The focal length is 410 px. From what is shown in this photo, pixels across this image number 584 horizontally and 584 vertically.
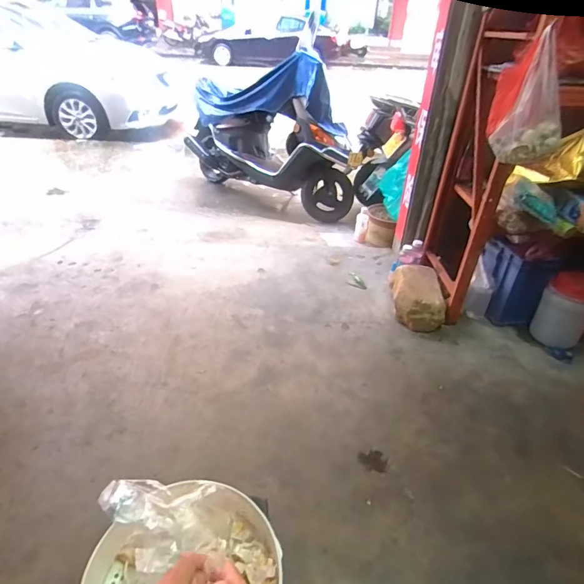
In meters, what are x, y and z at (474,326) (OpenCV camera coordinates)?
(0.816, 0.153, 1.816)

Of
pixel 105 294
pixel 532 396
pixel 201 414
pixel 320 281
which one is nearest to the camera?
pixel 201 414

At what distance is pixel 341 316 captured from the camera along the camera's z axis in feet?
5.77

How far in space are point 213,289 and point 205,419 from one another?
77.8 centimetres

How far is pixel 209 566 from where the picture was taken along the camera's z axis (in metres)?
0.45

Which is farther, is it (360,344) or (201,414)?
(360,344)

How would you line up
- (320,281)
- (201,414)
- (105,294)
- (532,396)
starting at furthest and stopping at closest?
(320,281), (105,294), (532,396), (201,414)

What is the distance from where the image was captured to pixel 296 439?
1215 mm

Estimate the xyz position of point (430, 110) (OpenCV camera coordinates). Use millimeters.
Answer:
(607, -793, 1776)

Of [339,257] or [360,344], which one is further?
[339,257]

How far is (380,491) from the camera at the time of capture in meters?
1.11

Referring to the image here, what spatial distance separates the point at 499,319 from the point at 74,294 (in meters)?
1.92

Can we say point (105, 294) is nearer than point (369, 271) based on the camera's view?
Yes

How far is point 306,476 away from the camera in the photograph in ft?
3.69

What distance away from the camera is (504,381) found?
1541mm

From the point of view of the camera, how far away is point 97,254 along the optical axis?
2.20 meters

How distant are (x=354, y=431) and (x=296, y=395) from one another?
0.23 m

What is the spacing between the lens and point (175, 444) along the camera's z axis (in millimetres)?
1185

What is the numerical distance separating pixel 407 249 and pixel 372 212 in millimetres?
673

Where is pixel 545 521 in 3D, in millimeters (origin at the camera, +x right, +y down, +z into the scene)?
(657, 596, 1051)

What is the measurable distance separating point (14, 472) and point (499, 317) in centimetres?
185.6

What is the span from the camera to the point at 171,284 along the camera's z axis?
1955mm

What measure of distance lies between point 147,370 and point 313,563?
0.84 m
